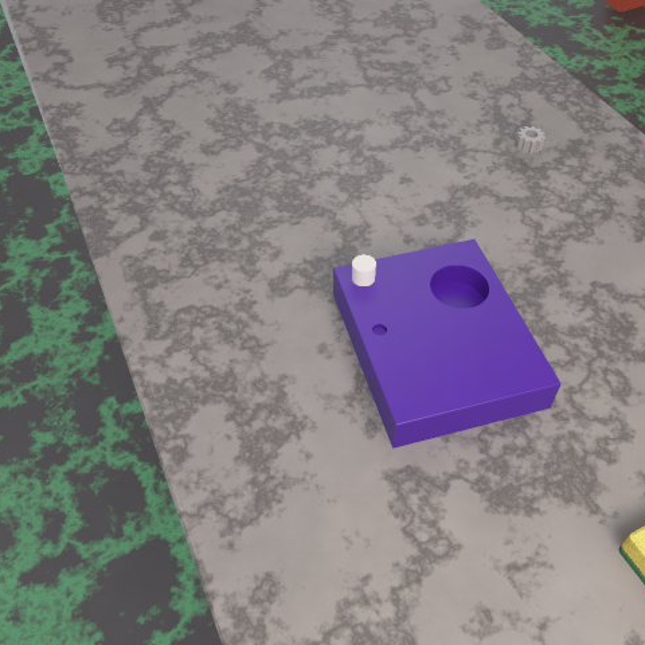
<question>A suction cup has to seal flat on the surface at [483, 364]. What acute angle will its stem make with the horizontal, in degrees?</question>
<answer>90 deg.</answer>
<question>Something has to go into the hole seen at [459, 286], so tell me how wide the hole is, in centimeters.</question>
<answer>4.7 cm.</answer>
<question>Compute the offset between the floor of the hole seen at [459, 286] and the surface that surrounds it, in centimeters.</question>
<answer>2.0 cm.</answer>
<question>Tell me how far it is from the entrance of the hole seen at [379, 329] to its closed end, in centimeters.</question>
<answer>0.4 cm.</answer>
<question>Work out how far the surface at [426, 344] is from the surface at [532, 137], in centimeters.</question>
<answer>32.2 cm.</answer>
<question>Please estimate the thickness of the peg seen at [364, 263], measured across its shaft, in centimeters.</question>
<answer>1.9 cm.</answer>
